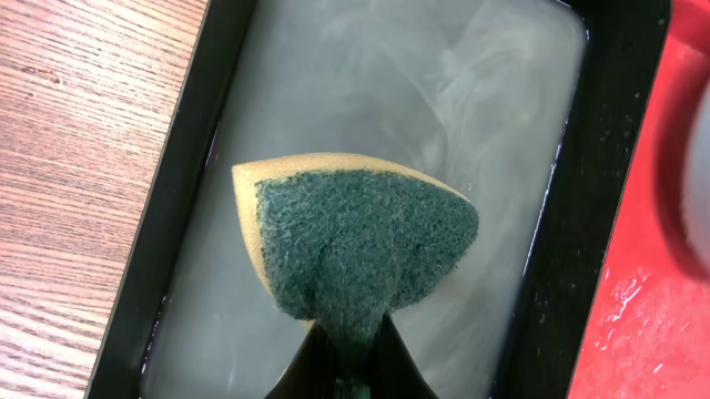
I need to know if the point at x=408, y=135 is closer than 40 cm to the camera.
Yes.

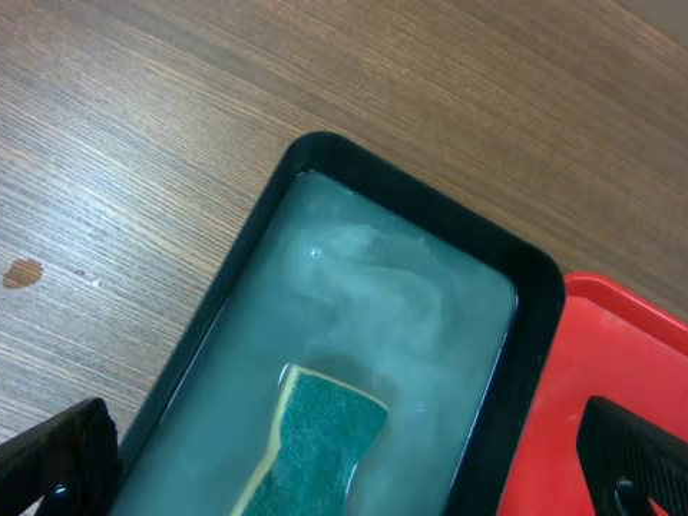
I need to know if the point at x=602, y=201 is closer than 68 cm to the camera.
Yes.

